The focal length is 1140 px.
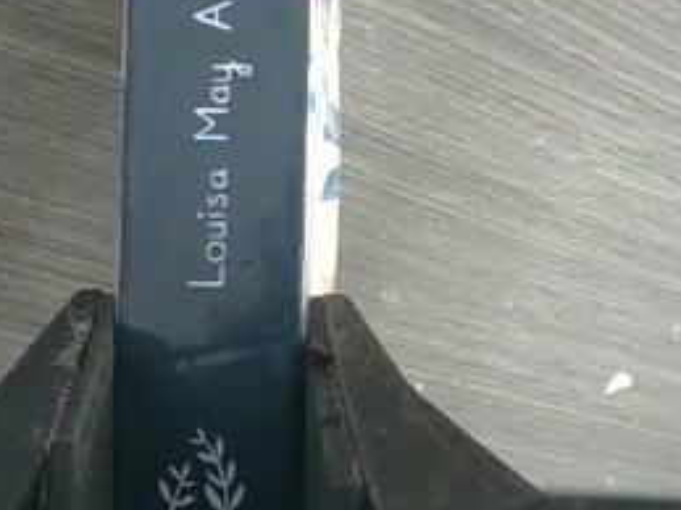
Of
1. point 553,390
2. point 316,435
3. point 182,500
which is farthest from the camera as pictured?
point 553,390

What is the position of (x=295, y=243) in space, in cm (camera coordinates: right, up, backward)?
(-0.5, 0.1, -12.4)

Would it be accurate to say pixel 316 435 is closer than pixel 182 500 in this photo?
Yes

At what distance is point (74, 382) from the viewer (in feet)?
0.35

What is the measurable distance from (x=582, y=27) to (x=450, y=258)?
2.95 inches

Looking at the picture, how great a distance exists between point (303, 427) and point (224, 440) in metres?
0.01

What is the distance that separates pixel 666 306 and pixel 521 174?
8.7 cm

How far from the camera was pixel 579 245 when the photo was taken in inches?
13.98

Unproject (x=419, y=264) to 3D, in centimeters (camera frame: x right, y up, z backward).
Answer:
(2.1, -0.2, -32.2)

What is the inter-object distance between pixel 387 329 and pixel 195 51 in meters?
0.21

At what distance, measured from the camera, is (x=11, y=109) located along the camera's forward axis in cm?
24.2

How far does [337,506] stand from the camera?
0.280 ft

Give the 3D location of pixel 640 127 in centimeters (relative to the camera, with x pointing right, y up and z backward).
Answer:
(8.9, 3.9, -35.3)

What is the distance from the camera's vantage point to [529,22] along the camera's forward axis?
31.5 cm

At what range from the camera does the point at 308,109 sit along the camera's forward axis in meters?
0.12

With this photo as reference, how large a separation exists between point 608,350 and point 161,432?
27.5 centimetres

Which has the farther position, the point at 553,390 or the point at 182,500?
the point at 553,390

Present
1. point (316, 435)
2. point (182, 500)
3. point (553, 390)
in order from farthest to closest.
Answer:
point (553, 390), point (182, 500), point (316, 435)

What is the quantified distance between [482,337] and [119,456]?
0.756 feet

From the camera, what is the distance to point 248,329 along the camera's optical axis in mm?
124

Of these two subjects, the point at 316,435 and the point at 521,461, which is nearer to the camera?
the point at 316,435

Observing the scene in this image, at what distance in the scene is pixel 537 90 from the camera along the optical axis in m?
0.32

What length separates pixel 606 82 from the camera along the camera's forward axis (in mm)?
338
